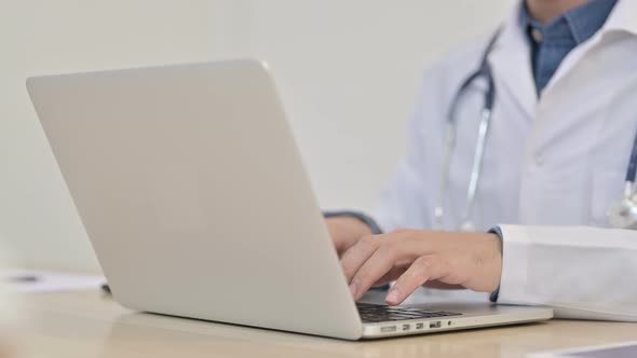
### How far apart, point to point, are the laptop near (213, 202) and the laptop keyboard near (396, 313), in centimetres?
19.3cm

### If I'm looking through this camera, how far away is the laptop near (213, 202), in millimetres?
1144mm

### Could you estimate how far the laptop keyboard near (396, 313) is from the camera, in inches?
48.5in

